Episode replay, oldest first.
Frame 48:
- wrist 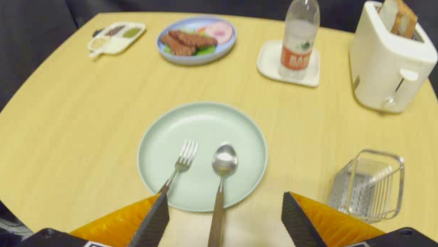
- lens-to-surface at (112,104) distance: 43.5 centimetres
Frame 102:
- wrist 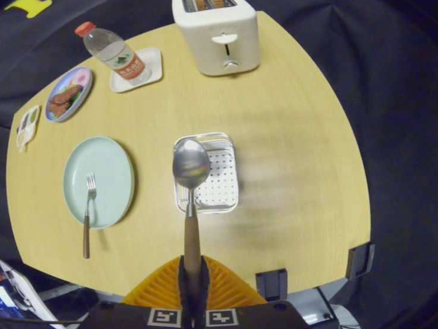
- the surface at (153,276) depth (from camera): 9.4 centimetres
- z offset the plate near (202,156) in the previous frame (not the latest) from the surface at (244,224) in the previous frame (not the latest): 6.7 centimetres
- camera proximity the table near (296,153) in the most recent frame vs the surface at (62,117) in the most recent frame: the table near (296,153) in the most recent frame
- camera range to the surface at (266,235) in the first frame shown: 26.9 centimetres
